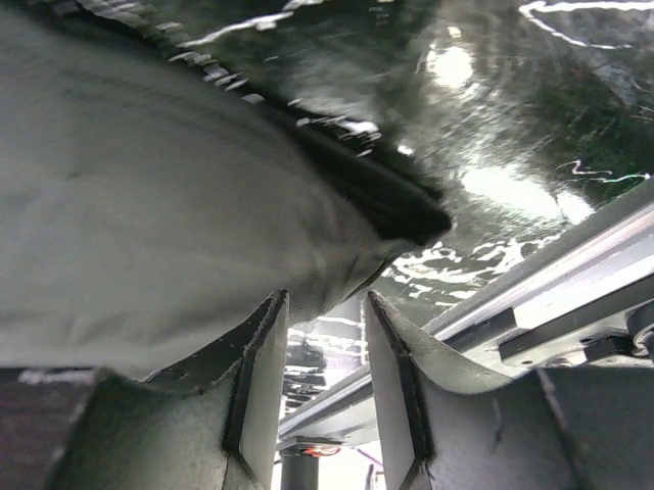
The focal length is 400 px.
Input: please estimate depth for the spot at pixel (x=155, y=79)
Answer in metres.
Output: About 0.09 m
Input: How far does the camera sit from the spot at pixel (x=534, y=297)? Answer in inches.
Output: About 8 in
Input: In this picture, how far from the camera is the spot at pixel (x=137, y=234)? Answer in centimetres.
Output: About 15 cm
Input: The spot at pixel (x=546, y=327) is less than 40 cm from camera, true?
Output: Yes
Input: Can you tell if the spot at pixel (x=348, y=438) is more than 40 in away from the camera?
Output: No
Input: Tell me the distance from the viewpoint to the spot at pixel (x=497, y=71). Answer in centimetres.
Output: About 9 cm
